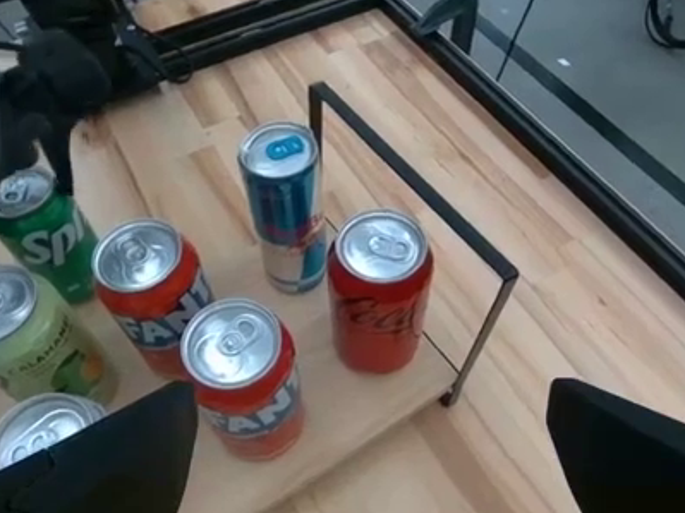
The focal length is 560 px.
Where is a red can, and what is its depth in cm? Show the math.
Location: (378, 254)
Edges: (330, 291), (428, 291)
Size in the image = 428 - 330 = 98 px
Physical size ≈ 6.0 cm
Depth = focal length · physical size / size in the image = 560 · 6.0 / 98 = 34.3 cm
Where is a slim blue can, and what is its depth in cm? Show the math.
Location: (280, 151)
Edges: (251, 210), (320, 204)
Size in the image = √((320 - 251)² + (210 - 204)²) = 69 px
Physical size ≈ 4.7 cm
Depth = focal length · physical size / size in the image = 560 · 4.7 / 69 = 38.1 cm
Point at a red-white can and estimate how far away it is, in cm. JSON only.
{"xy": [237, 342], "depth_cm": 30.3}
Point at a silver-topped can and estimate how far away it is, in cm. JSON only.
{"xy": [50, 417], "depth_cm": 28.6}
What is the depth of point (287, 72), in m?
0.69
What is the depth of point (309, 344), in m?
0.44
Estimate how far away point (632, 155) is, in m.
1.75
